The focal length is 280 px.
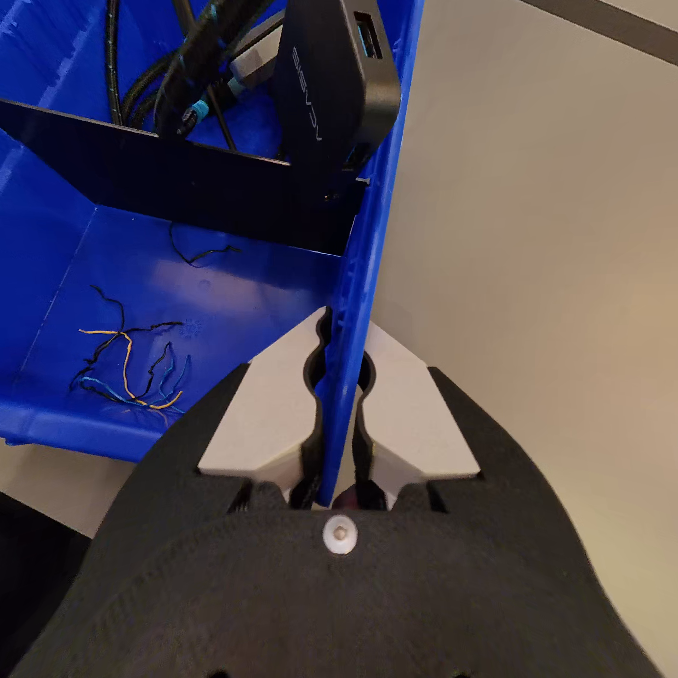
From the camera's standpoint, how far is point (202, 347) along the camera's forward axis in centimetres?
18.8

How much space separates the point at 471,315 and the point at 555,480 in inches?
4.72

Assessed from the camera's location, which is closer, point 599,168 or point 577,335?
point 577,335

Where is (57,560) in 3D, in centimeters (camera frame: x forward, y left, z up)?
(25.2, 24.9, -19.6)

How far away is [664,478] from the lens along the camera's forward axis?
0.189 meters

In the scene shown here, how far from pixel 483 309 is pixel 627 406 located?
4.64 inches

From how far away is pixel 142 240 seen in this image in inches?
7.88

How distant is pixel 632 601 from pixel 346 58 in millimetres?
311

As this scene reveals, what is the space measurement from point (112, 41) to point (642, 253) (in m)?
0.409

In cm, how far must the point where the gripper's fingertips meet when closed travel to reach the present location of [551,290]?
17.5

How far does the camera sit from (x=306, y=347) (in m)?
0.104

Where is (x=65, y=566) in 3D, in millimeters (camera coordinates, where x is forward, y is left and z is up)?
(256, 247, -205)

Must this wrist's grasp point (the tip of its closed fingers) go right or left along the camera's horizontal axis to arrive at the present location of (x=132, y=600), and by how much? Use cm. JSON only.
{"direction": "left", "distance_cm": 3.1}

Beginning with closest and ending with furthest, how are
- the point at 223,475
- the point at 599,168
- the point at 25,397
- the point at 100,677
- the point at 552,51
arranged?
the point at 100,677
the point at 223,475
the point at 25,397
the point at 599,168
the point at 552,51

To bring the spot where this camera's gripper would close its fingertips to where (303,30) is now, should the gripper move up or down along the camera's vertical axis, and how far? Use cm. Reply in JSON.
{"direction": "up", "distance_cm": 9.1}

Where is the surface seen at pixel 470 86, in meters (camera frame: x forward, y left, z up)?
(0.259, -0.119, 0.230)

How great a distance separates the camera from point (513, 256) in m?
0.222

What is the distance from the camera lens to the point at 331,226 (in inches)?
6.72

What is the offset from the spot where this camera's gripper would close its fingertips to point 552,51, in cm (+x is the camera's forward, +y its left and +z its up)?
(12.2, -20.6, 26.3)

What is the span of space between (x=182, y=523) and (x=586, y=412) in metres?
0.247

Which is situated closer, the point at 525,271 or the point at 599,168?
the point at 525,271

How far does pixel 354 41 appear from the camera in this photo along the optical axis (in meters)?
0.082

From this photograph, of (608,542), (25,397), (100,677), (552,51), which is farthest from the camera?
(552,51)

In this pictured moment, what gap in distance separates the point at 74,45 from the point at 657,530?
474 mm

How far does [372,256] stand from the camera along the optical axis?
0.346ft

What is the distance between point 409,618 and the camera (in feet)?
0.134

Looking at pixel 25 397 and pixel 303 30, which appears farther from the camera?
pixel 25 397
